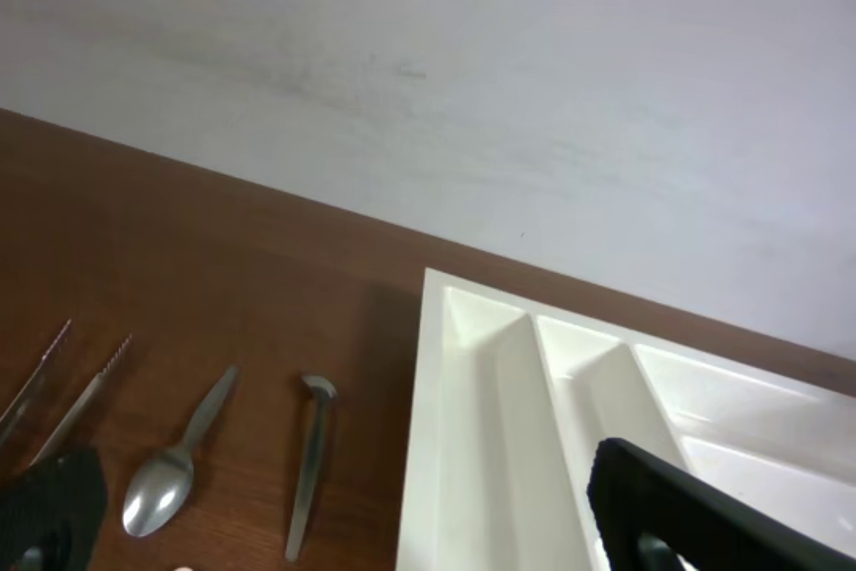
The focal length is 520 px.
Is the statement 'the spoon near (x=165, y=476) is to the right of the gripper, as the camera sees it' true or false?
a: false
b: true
a: false
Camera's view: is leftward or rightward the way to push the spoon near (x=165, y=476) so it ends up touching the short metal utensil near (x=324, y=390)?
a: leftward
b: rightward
b: rightward
